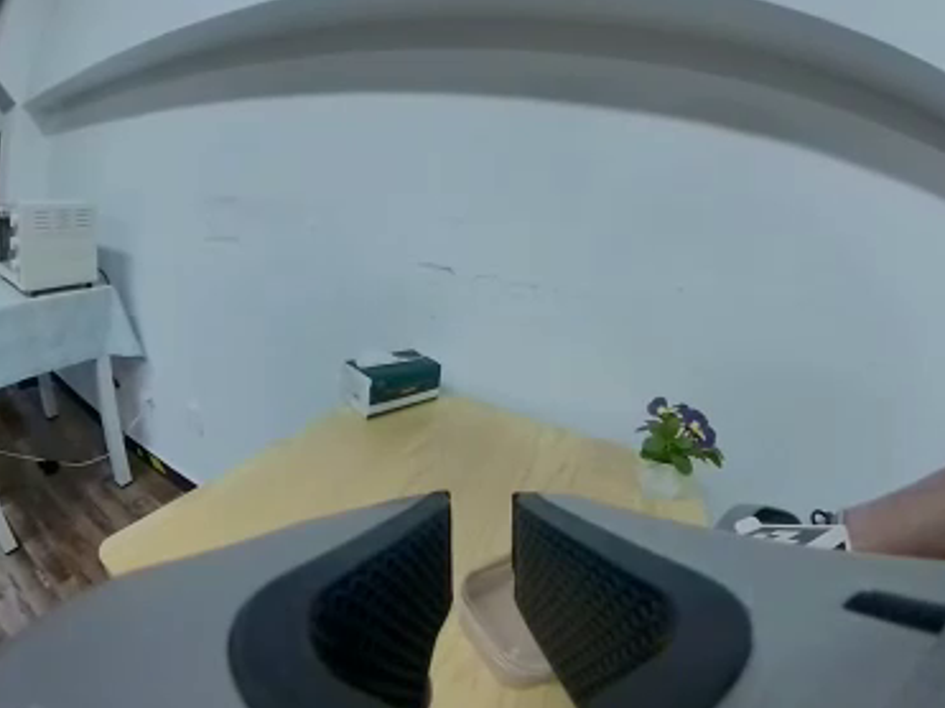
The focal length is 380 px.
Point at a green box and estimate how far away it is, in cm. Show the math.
Pixel: (390, 385)
Edge pixels: (346, 390), (438, 372)
Span in pixels = sqrt((438 - 346)^2 + (390 - 372)^2) = 94 px
Real span: about 16.6 cm
Distance from the camera = focal length * real span / span in pixels = 380 * 16.6 / 94 = 67.1 cm
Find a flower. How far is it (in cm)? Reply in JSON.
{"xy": [681, 431], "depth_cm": 47.0}
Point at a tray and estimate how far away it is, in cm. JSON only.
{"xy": [500, 612], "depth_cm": 29.6}
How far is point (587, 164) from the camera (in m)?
0.62
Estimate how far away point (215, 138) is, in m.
0.84
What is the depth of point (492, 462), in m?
0.55
